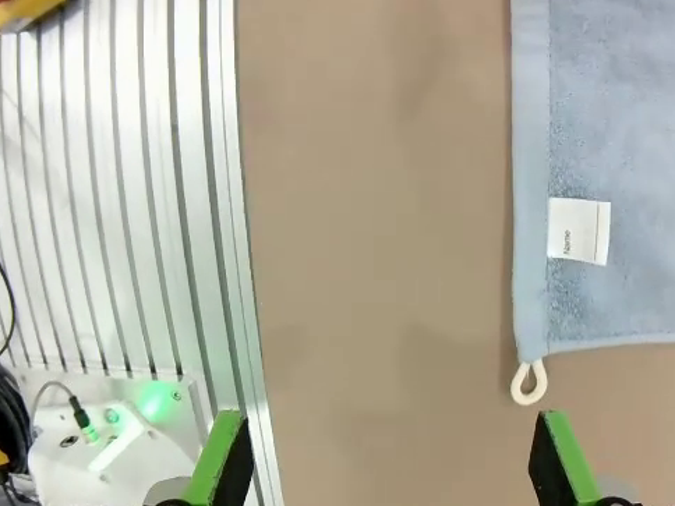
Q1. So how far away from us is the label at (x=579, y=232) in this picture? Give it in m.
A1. 0.234 meters

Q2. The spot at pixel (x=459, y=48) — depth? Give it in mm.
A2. 226 millimeters

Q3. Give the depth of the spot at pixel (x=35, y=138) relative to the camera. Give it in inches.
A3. 16.9 inches

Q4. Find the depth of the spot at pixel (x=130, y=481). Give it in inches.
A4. 16.1 inches

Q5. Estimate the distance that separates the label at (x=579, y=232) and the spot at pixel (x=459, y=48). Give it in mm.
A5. 108 millimeters

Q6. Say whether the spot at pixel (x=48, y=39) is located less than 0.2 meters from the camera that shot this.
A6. nope

